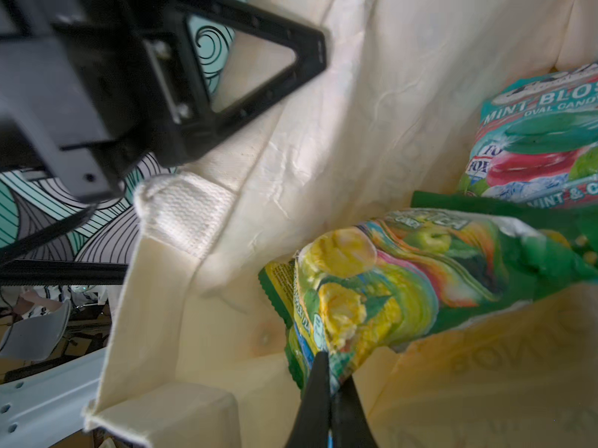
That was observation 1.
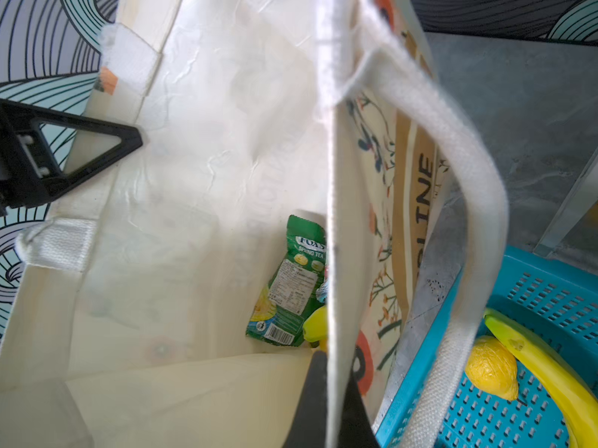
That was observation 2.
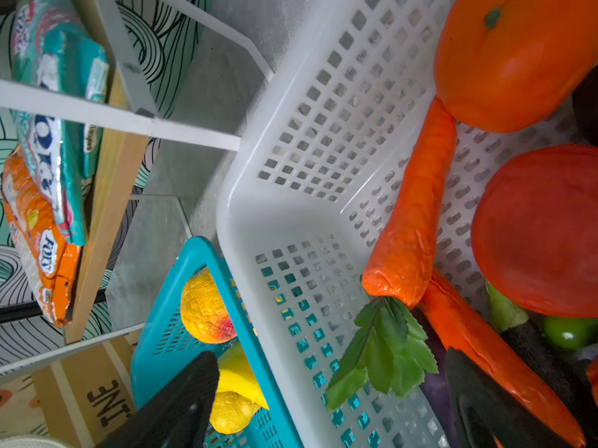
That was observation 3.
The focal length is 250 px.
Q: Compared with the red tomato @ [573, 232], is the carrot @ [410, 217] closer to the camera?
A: No.
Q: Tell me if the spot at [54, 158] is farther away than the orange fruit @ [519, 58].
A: Yes.
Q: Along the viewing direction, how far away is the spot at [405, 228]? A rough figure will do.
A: 15 cm.
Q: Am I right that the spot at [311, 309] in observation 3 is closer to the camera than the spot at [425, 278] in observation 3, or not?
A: No.
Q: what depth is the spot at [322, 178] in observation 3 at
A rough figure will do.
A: 20 cm.
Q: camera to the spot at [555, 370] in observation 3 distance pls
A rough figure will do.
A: 12 cm.
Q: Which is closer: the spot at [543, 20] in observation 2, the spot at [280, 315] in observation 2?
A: The spot at [280, 315] in observation 2.
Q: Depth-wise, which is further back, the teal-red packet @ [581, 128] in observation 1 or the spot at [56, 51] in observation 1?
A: The teal-red packet @ [581, 128] in observation 1.
